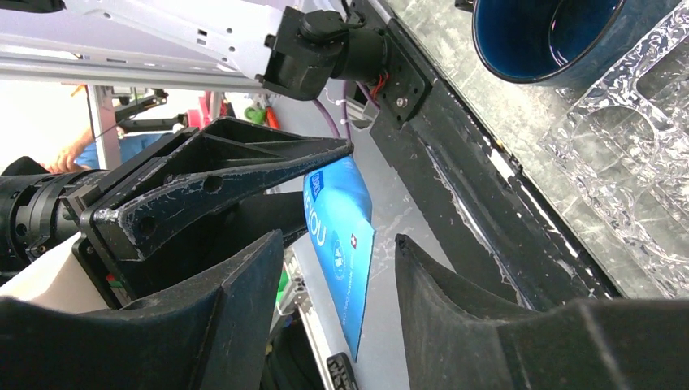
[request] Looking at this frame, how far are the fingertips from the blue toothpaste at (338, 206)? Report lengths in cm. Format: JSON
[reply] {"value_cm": 3.1}
